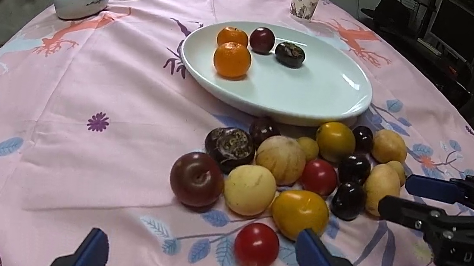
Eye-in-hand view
Prompt: Measure how far the white plate at (329, 88) and the glossy orange-yellow fruit at (230, 57) are from each other.
a: 24.4 cm b: 14.3 cm
Response: b

Prompt: Ignore everything else; how wide is the glossy orange-yellow fruit at (230, 57)?
a: 4.5 cm b: 9.0 cm c: 3.2 cm d: 6.4 cm
Response: a

